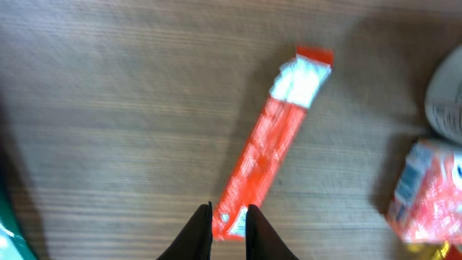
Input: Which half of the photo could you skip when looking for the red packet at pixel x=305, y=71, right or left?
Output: left
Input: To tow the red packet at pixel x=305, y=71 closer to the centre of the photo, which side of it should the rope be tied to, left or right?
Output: left
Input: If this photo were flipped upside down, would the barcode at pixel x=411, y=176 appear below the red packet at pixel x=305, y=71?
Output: no
